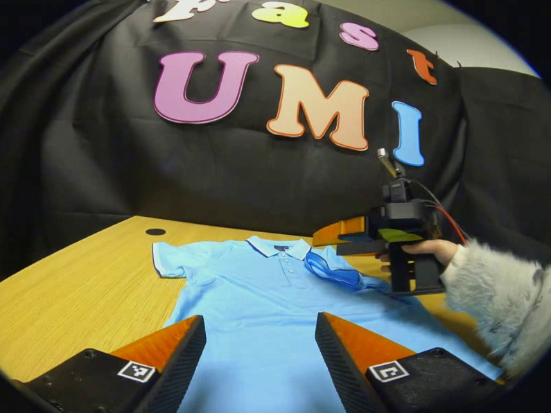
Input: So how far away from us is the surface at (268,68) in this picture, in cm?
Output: 57.9 cm, roughly.
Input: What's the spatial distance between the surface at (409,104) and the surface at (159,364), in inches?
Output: It's about 38.7 in.
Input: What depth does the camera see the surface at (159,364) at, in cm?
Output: Estimated at 6.4 cm.
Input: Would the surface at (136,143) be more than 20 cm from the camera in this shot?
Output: yep
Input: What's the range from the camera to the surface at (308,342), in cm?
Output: Roughly 20.7 cm.
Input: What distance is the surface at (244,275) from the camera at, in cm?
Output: Looks like 36.8 cm.
